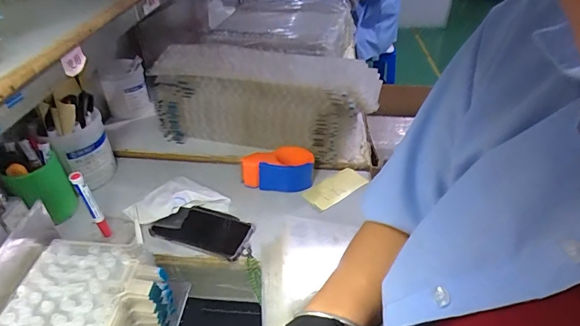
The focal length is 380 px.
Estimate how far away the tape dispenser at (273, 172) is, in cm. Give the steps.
Edges: (241, 169), (313, 169)
Physical size ≈ 14.5 cm
Size in the image = 313 - 241 = 72 px
Distance = focal length * physical size / size in the image = 380 * 14.5 / 72 = 76.5 cm
